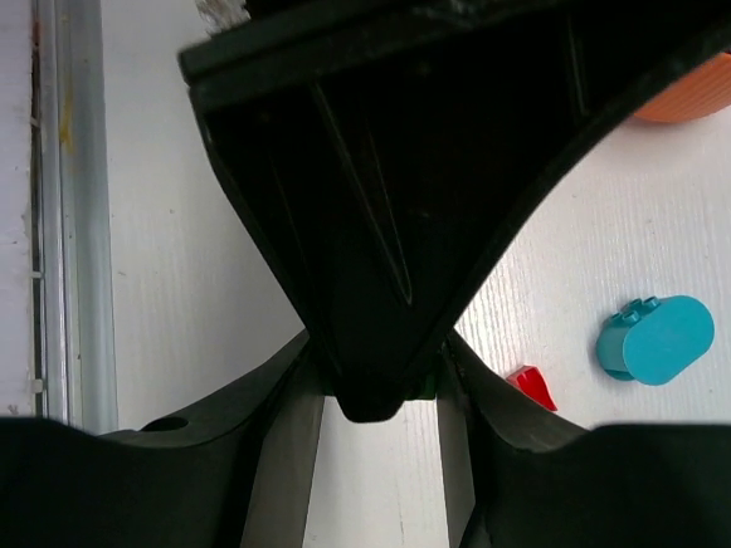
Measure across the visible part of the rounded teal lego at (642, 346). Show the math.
Actual span: about 6.7 cm
Opposite edges: (609, 373), (698, 302)
Span in pixels = sqrt((698 - 609)^2 + (373 - 302)^2) = 114 px
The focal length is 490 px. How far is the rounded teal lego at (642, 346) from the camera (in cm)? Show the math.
Depth = focal length * actual span / span in pixels = 490 * 6.7 / 114 = 28.8 cm
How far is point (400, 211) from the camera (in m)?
0.093
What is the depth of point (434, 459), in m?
0.295
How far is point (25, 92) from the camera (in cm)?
29.2
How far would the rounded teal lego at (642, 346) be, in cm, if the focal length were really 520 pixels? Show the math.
Depth = focal length * actual span / span in pixels = 520 * 6.7 / 114 = 30.6 cm
